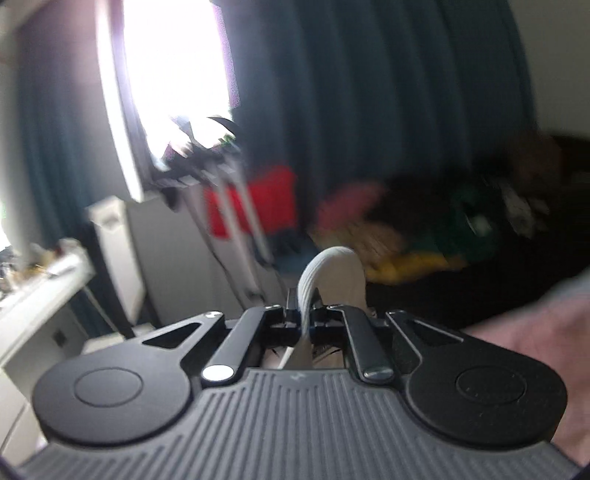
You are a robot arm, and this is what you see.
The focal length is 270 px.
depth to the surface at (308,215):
47.2 in.
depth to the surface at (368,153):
47.3 in.
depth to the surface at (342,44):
39.6 in.
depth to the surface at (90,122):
47.0 in.
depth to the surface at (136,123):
50.4 in.
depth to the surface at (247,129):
45.4 in.
